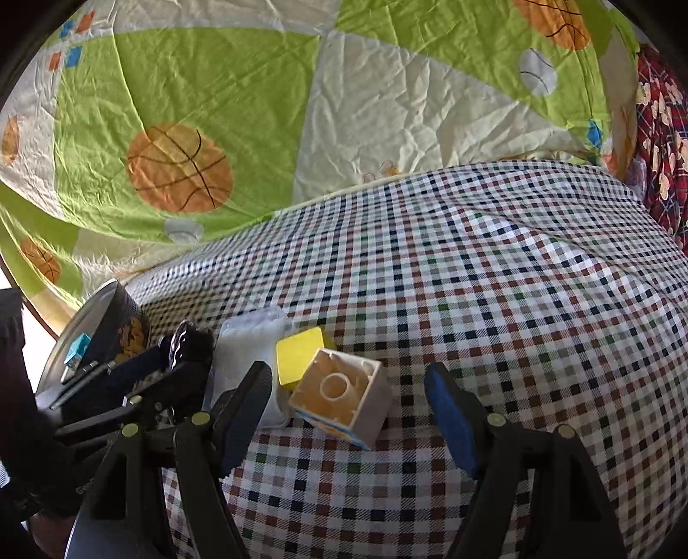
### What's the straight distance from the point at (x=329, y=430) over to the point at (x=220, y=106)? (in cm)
32.9 cm

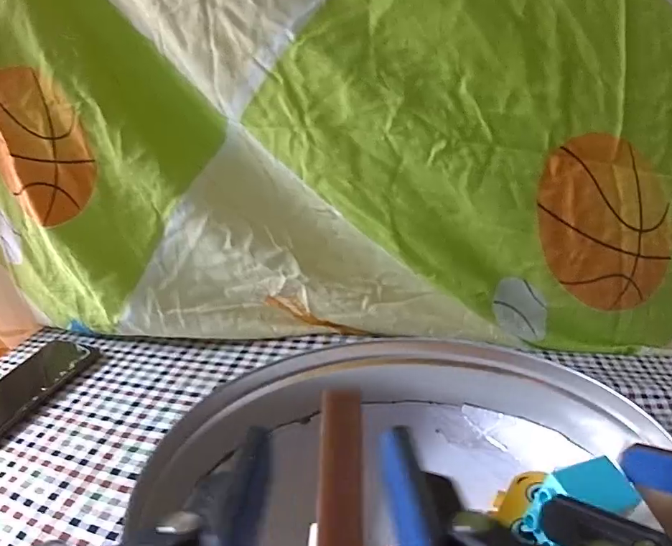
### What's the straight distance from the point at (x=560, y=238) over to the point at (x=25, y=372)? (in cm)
48.9 cm

